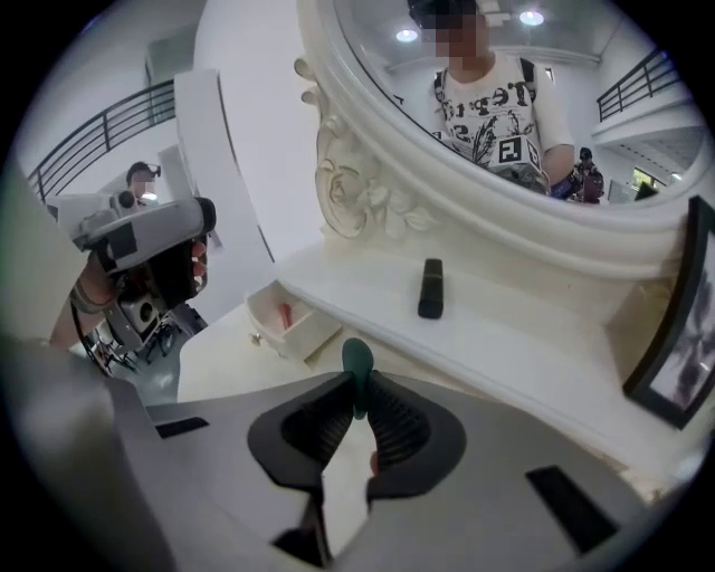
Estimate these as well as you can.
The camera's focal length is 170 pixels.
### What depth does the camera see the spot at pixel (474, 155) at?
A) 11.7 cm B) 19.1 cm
A)

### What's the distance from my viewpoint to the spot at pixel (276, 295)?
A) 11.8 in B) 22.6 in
A)

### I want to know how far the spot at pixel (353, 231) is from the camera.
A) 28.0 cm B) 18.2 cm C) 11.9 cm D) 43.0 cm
A)

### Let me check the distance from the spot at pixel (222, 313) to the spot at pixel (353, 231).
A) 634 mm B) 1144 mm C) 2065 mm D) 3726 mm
B)

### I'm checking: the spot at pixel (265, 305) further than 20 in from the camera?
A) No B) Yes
A)

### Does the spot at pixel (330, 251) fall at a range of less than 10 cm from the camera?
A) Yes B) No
B)

